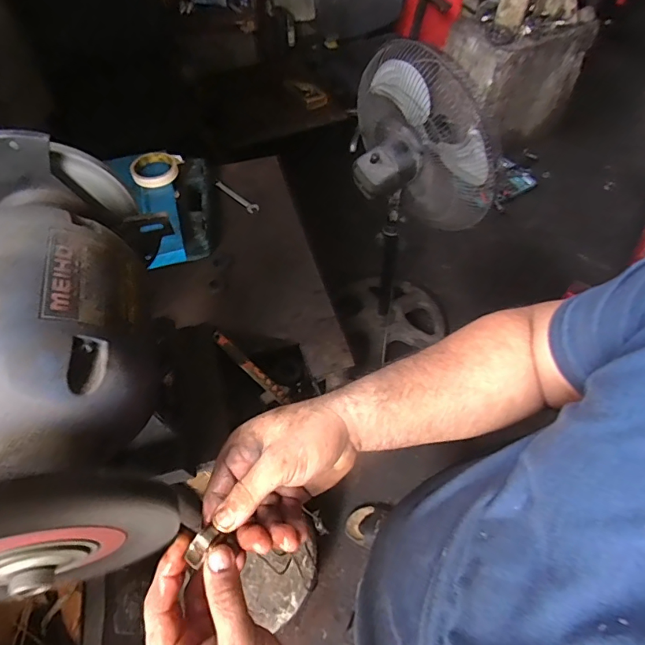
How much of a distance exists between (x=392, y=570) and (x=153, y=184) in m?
0.844

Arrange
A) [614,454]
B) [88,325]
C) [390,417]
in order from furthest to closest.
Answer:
[390,417], [88,325], [614,454]

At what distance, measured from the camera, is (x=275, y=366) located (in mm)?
514

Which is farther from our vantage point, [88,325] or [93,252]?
[93,252]

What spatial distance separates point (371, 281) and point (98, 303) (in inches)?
65.28

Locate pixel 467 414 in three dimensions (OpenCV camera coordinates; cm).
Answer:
(12.4, 7.8, 37.3)

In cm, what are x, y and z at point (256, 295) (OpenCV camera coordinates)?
(-13.1, -5.4, 86.7)

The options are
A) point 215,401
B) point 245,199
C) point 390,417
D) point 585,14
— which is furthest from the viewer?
point 585,14

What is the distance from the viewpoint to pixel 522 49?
1.973 meters

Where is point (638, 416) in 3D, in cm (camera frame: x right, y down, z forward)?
(16.3, 4.9, 22.6)

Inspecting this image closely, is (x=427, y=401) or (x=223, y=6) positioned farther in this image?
(x=223, y=6)

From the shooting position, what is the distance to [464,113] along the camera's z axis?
99.4 centimetres

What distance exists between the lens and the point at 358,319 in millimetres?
1708

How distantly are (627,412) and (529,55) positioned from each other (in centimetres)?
234.7

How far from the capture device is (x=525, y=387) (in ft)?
1.268

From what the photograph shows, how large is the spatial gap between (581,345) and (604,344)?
1.02 inches

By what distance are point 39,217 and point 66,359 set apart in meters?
0.112

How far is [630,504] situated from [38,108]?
104.60 inches

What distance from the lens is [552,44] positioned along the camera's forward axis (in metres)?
2.070

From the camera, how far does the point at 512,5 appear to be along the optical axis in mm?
1925

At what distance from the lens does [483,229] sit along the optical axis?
2174 mm

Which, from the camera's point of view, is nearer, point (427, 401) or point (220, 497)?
point (220, 497)

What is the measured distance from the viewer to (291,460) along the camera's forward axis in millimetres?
300
